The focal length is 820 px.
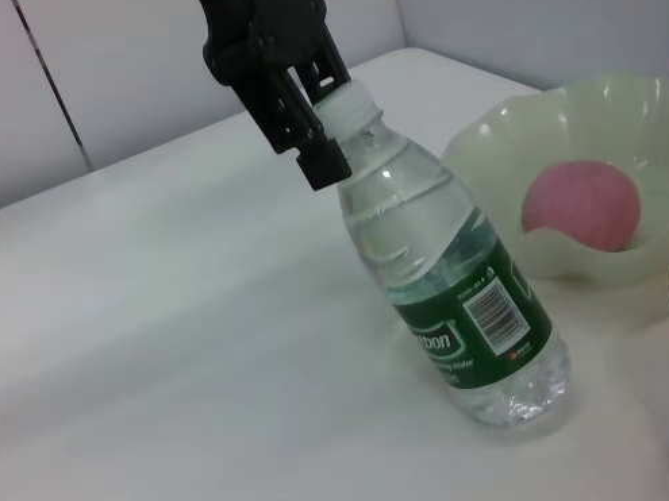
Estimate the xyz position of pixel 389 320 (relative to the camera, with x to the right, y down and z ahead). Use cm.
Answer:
(3.5, 4.4, 51.2)

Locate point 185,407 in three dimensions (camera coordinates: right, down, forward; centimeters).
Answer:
(-8.9, 9.4, 48.5)

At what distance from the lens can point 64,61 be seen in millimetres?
824

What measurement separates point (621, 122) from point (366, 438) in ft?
1.005

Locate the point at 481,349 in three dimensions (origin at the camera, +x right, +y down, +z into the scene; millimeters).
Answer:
(68, 46, 382)

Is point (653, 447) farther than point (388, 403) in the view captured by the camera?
No

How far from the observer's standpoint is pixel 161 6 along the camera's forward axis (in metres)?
0.837

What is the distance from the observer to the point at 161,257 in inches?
25.66

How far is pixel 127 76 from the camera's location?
85.4cm

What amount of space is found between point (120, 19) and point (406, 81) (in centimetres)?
29.4

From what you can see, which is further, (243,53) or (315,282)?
(315,282)

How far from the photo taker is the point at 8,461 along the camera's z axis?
18.93 inches

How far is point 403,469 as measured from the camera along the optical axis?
0.405m

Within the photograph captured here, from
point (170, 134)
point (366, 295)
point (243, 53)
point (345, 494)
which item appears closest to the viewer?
point (243, 53)

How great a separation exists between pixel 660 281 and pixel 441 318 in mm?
175

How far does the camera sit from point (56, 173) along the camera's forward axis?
0.866 meters

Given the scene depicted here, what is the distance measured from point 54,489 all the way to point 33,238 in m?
0.343

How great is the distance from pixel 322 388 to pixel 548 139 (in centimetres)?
25.4

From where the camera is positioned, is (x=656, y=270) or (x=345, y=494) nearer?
(x=345, y=494)

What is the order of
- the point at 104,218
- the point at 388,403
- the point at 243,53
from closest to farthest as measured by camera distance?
the point at 243,53
the point at 388,403
the point at 104,218

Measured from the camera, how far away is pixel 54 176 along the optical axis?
867 millimetres

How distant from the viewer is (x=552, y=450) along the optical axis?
39.5 cm

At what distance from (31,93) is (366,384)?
1.759 ft
